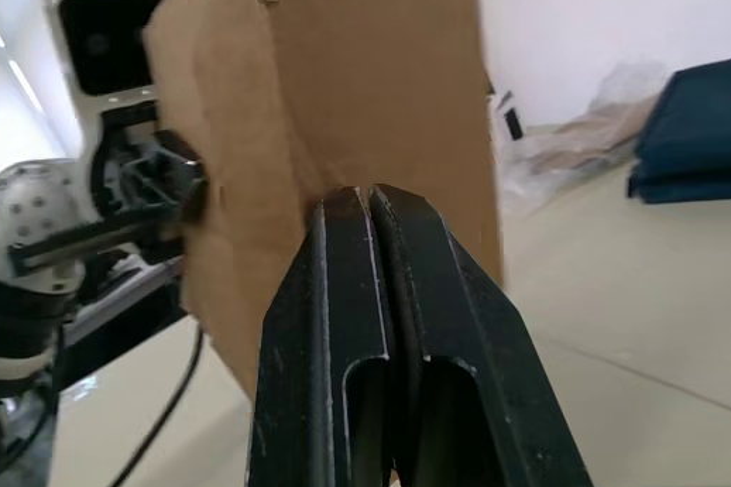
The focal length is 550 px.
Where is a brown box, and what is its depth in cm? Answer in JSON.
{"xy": [315, 76], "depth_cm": 10.3}
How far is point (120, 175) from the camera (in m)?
0.202
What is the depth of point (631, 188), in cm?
49.3
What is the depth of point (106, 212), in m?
0.212
